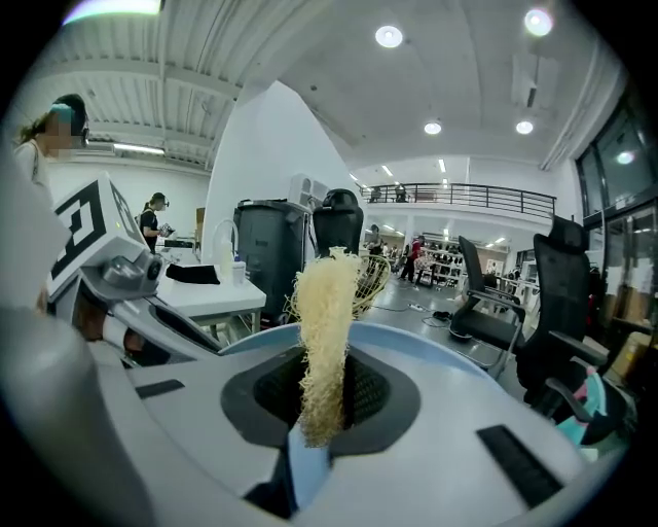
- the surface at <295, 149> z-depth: 2.46 meters
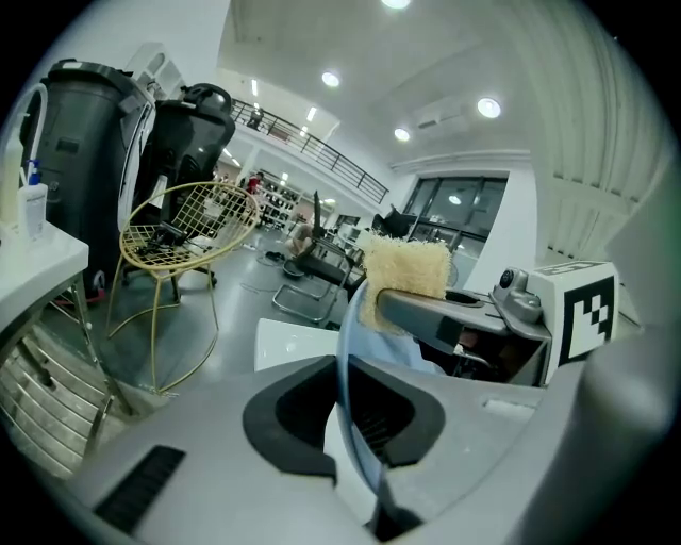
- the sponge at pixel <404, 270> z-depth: 0.13 meters
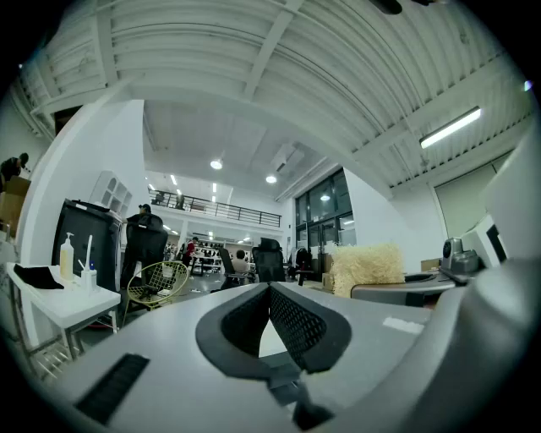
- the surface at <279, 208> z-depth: 7.96 meters
